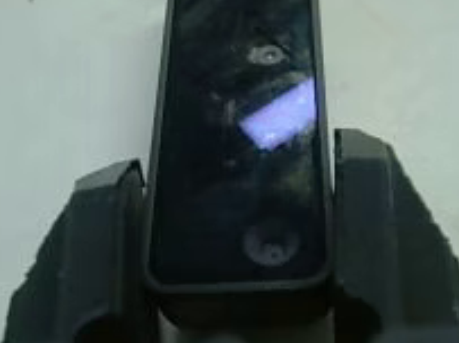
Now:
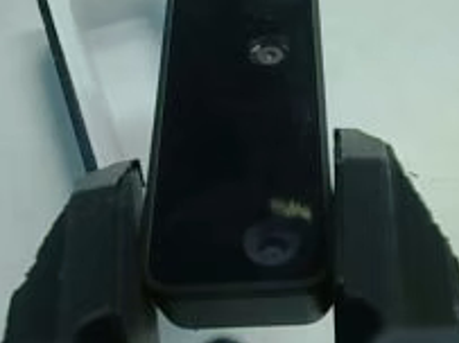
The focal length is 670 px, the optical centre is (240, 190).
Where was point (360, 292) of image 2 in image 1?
on the gripper
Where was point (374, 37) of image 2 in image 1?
out of view
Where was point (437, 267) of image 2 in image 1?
on the gripper
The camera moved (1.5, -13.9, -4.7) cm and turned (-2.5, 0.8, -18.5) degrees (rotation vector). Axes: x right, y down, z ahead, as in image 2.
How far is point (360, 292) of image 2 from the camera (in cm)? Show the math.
Same point in image 1: it moves with the camera, so can't triangulate
Depth: about 8.1 cm
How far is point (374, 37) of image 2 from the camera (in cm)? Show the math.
Same point in image 1: out of view, so can't triangulate
Depth: about 22.9 cm
